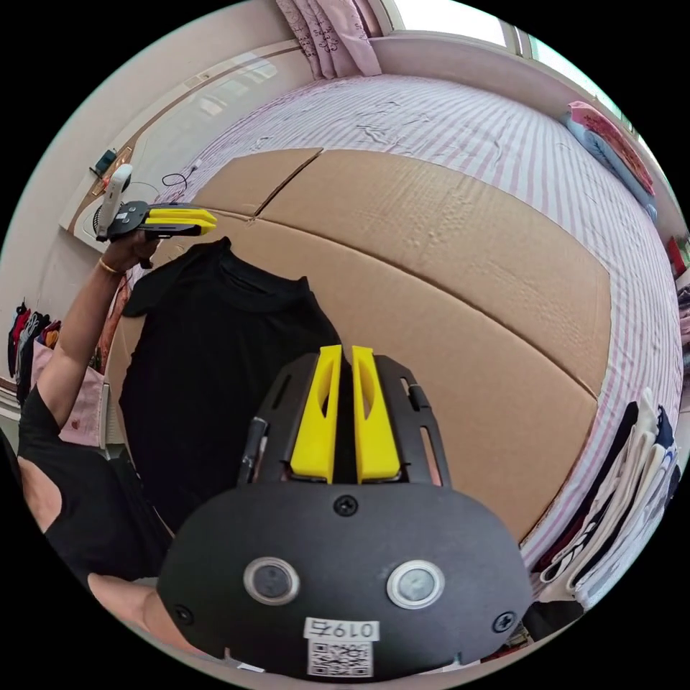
Find the distance between point [267, 335] and the camera. Use inches. 13.0 inches
Tell me the distance from the viewpoint to point [494, 384]. Use inches. 9.4 inches
Hey, which is nearer the camera, point [434, 381] or point [231, 394]? point [434, 381]
depth check: point [192, 448] beyond point [293, 210]? Yes or no? no
Give me the depth of point [223, 356]. Use inches. 13.6 inches
Measure the straight-line distance from point [293, 210] to point [494, 384]. Use inches. 20.9 inches
